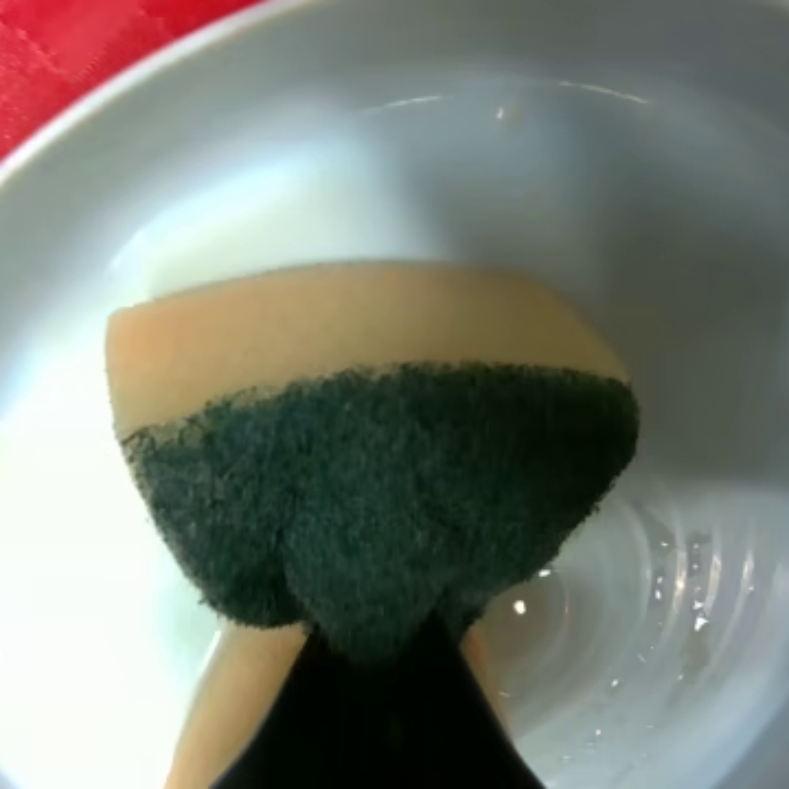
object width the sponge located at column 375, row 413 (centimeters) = 5.5
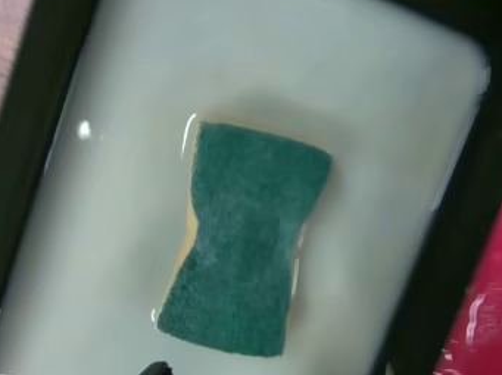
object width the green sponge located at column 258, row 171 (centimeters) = 4.3
